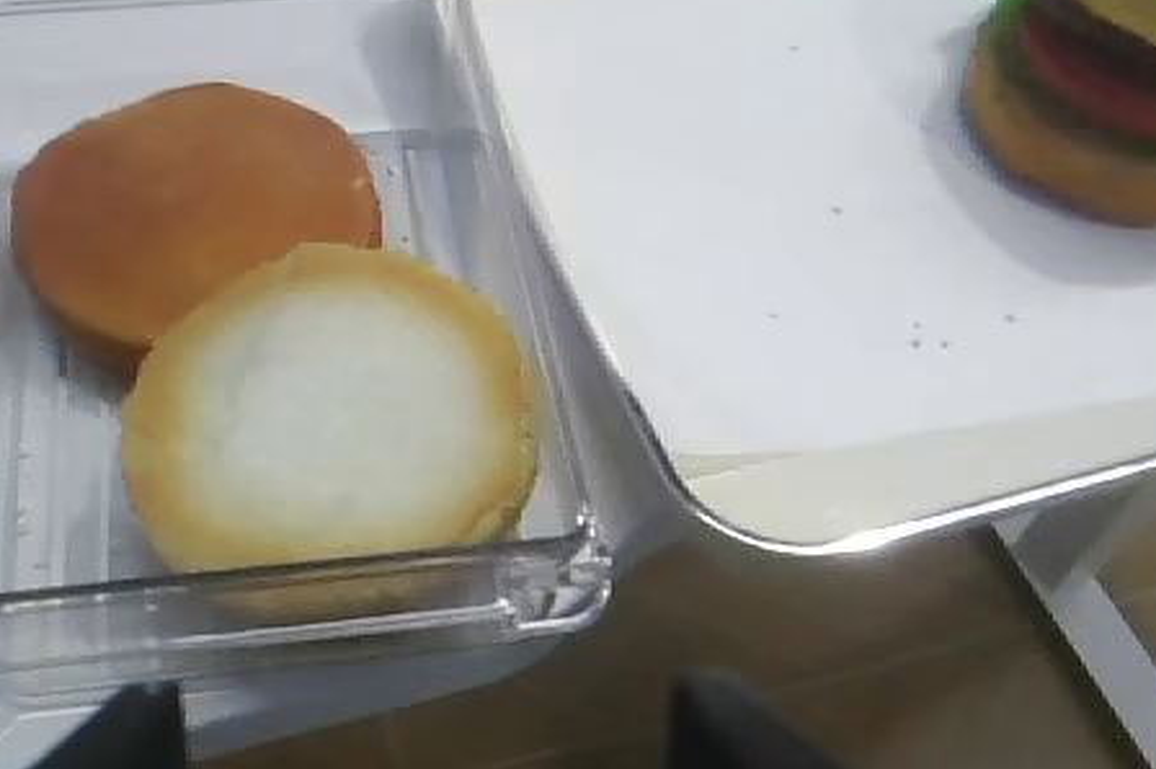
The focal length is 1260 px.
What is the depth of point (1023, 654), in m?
1.203
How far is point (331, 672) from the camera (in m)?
0.280
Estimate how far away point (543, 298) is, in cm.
34.3
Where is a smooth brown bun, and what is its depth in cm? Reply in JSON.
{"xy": [184, 189], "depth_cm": 33.3}
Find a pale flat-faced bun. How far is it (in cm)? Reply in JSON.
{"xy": [339, 409], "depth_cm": 27.9}
